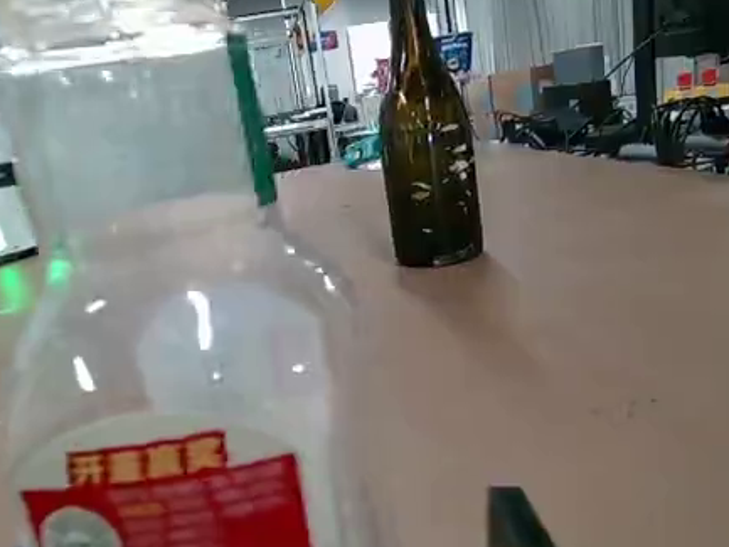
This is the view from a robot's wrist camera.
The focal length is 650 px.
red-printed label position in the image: (174, 544)
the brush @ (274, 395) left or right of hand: No brush visible.
